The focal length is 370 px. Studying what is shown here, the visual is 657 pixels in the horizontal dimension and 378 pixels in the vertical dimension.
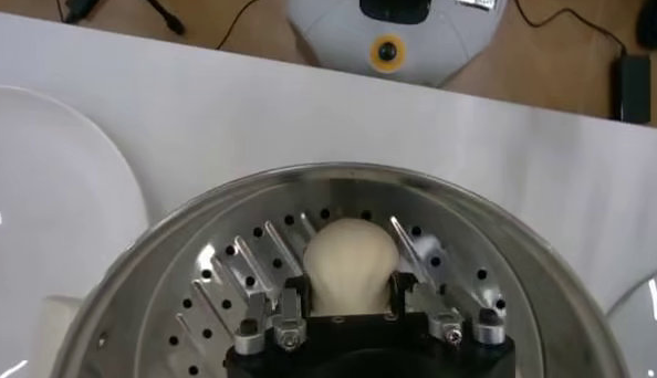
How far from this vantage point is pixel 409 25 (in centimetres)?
87.1

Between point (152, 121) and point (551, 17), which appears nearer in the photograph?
point (152, 121)

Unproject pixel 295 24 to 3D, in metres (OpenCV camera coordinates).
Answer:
(-0.083, -0.416, 0.935)

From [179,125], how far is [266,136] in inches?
3.60

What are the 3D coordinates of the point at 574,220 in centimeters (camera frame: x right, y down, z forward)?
(26.7, 3.4, 38.8)

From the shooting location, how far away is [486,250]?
238mm

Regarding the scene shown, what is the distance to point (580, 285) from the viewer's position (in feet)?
0.545

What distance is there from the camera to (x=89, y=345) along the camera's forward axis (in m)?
0.183

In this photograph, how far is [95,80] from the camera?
0.383m

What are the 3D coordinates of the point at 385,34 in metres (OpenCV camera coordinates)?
(0.136, -0.368, 0.877)

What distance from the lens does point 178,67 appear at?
0.384m

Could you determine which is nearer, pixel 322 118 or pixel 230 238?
pixel 230 238

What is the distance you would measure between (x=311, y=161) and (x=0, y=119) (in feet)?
1.054

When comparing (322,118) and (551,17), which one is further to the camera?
(551,17)

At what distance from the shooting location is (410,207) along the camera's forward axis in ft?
0.791

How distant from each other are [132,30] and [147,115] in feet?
3.440

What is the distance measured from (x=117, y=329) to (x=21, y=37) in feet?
1.146

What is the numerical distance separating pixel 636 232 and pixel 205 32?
1200mm

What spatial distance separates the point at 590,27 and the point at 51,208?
1427mm

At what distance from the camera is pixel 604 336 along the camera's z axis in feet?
0.552

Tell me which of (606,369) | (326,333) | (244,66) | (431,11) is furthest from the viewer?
(431,11)

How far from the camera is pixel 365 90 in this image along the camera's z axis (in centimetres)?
38.6

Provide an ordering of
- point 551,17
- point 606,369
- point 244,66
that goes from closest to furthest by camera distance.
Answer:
point 606,369 → point 244,66 → point 551,17
